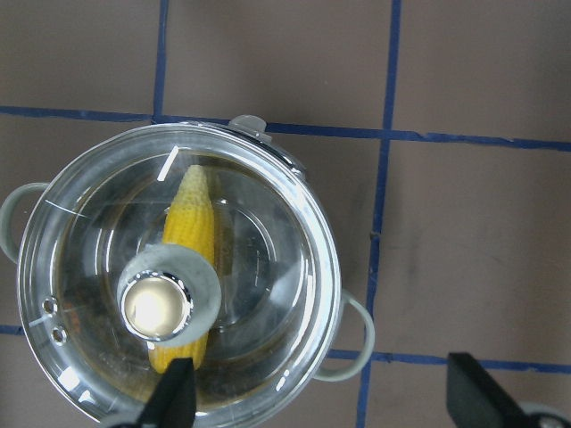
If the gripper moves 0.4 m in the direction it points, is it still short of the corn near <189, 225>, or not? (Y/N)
N.

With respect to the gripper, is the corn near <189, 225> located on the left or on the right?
Left.

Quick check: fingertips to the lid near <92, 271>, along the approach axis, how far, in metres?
Around 0.203 m.

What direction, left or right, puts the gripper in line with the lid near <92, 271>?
Left.

